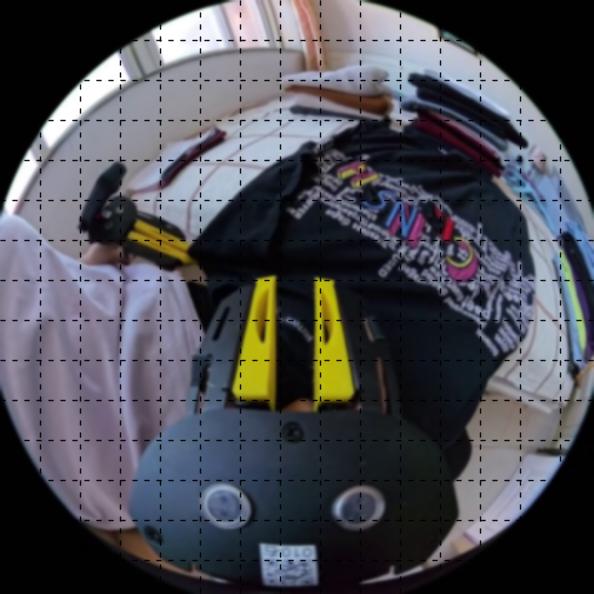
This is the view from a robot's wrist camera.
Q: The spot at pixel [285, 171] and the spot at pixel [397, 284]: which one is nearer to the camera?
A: Should be the spot at pixel [397, 284].
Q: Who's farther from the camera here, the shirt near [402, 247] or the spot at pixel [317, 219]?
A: The more distant is the spot at pixel [317, 219].
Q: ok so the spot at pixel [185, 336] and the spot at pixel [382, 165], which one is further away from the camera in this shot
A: The spot at pixel [382, 165] is more distant.
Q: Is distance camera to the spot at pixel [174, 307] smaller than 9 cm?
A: nope
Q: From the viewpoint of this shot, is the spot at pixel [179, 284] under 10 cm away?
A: nope
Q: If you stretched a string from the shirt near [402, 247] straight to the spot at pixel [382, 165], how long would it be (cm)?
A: That's roughly 17.4 cm.
